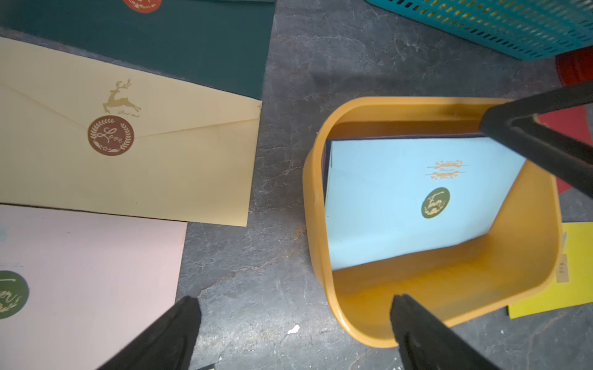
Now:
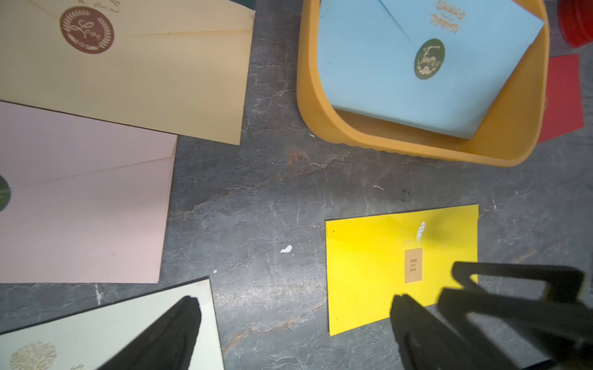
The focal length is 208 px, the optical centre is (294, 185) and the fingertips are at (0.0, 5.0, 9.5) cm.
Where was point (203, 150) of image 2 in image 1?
[211, 234]
